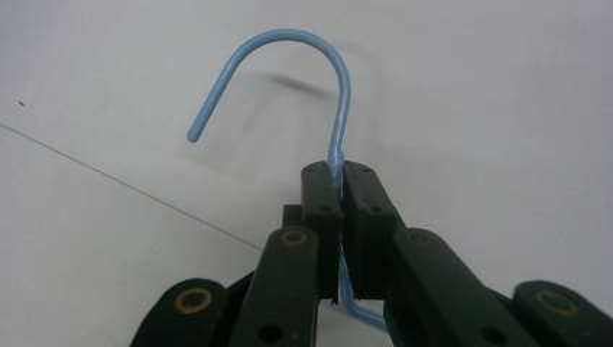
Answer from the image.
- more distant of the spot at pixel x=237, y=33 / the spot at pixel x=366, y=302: The spot at pixel x=237, y=33.
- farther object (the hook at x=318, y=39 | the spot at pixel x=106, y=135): The spot at pixel x=106, y=135.
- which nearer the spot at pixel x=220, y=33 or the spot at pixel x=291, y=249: The spot at pixel x=291, y=249.
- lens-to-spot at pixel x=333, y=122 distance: 14.0 cm.
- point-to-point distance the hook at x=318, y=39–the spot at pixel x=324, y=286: 9.4 cm.
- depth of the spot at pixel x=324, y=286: 7.2 cm.
